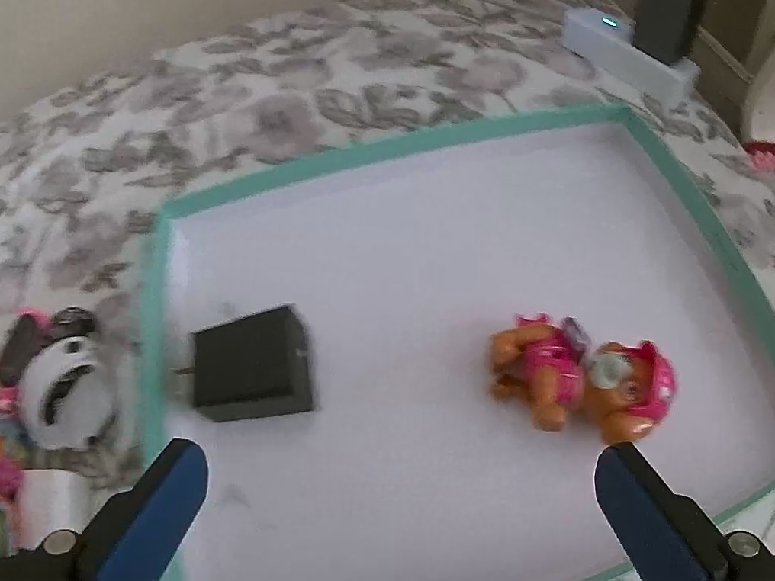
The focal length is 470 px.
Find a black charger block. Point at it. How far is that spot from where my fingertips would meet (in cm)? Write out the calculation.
Where the fingertips would meet: at (400, 434), depth ≈ 12.9 cm
Black charger block: at (252, 374), depth ≈ 18.5 cm
Forward = object depth - fingertip depth = 18.5 - 12.9 = 5.6 cm
Right of the fingertips ≈ -6.0 cm
Down from the fingertips ≈ -0.8 cm
Total distance = √(forward² + right² + down²) = √(5.6² + (-6.0)² + (-0.8)²) = 8.2 cm
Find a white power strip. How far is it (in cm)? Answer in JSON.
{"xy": [626, 54], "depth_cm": 29.8}
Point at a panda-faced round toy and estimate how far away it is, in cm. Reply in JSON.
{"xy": [65, 390], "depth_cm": 21.8}
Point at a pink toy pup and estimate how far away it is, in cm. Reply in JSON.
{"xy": [580, 378], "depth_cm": 17.3}
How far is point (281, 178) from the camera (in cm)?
24.9
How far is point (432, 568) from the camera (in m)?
0.167
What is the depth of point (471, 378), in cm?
20.6
